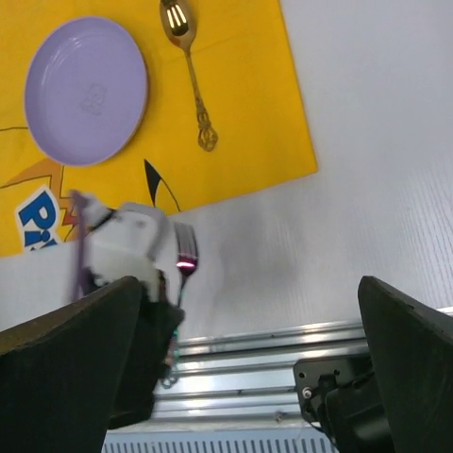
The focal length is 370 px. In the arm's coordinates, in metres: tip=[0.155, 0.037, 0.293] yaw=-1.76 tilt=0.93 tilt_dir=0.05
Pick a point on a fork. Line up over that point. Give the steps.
Fork: pixel (179, 25)
Spot straight below the gripper: (325, 251)
Offset right in the image ≈ -0.175 m
Offset up in the image ≈ 0.276 m
Image right, in the arm's axes = (cos(yaw), sin(yaw)) = (cos(-1.76), sin(-1.76)) = (-0.188, -0.982)
Image up, in the arm's axes = (-sin(yaw), cos(yaw)) = (0.982, -0.188)
Move = offset right × image right + offset up × image up = -0.175 × (-0.188, -0.982) + 0.276 × (0.982, -0.188) = (0.304, 0.120) m
New position = tip + move = (0.155, 0.037) + (0.304, 0.120) = (0.459, 0.157) m
Distance to move = √(0.304² + 0.120²) = 0.327 m
Lined up before moving (within 0.02 m)? 0.327 ≥ 0.02, so no
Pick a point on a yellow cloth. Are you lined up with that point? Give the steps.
Yellow cloth: pixel (243, 58)
Spot straight below the gripper: (325, 251)
Offset right in the image ≈ -0.099 m
Offset up in the image ≈ 0.233 m
Image right, in the arm's axes = (cos(yaw), sin(yaw)) = (cos(-1.76), sin(-1.76)) = (-0.188, -0.982)
Image up, in the arm's axes = (-sin(yaw), cos(yaw)) = (0.982, -0.188)
Move = offset right × image right + offset up × image up = -0.099 × (-0.188, -0.982) + 0.233 × (0.982, -0.188) = (0.247, 0.053) m
New position = tip + move = (0.155, 0.037) + (0.247, 0.053) = (0.402, 0.090) m
Distance to move = √(0.247² + 0.053²) = 0.253 m
Lined up (within 0.02 m)? 0.253 ≥ 0.02, so no
